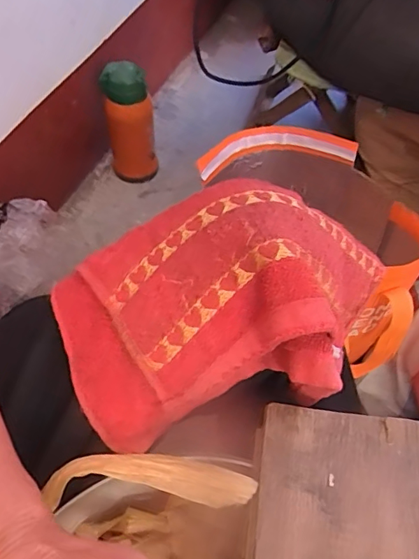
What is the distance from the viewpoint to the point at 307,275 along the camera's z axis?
302 millimetres

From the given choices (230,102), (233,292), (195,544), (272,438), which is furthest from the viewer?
(230,102)

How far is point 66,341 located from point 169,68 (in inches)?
34.95

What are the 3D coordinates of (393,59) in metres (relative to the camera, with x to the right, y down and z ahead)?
(0.221, -0.261, 0.610)

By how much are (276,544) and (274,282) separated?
7.17 inches

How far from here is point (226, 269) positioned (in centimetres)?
31.6

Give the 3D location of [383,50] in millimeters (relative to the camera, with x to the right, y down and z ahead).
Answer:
(210, -274, 614)

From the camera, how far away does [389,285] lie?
20.35 inches

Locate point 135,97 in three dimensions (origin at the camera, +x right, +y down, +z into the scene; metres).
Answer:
(-0.117, -0.286, 0.811)

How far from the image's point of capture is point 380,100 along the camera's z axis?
68.7cm

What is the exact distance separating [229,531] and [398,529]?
0.16 meters

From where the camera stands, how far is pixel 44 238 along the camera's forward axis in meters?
0.68

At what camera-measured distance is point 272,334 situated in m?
0.30

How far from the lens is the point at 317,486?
346 mm

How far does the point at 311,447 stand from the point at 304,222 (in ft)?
0.55

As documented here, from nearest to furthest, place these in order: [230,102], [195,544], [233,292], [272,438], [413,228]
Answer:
[233,292], [272,438], [195,544], [413,228], [230,102]

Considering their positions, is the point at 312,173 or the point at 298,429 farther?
the point at 312,173

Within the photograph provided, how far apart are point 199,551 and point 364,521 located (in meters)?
0.16

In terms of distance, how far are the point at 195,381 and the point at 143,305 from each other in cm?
6.2

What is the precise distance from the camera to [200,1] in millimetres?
936

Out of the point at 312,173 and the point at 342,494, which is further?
the point at 312,173

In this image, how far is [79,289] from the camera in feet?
1.18

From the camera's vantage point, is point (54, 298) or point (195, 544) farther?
point (195, 544)
